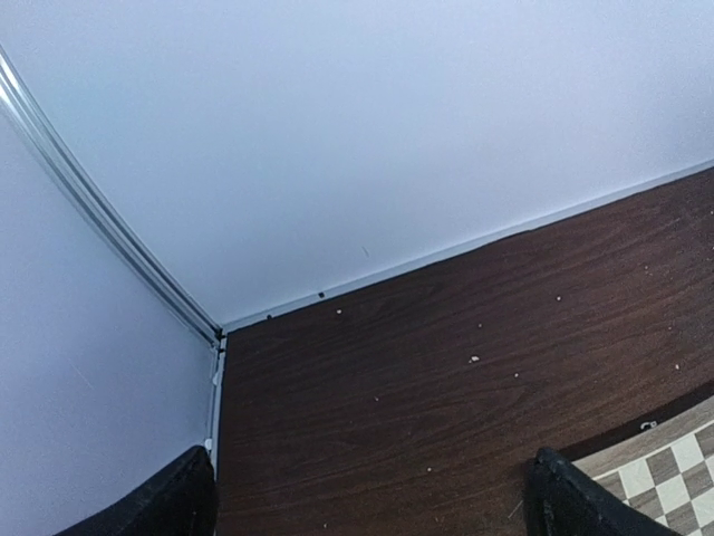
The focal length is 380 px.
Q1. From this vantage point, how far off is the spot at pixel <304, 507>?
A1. 36.8 cm, roughly.

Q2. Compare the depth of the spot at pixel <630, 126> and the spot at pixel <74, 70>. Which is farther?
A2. The spot at pixel <630, 126> is further away.

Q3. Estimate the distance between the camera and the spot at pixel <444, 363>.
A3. It's about 44.1 cm away.

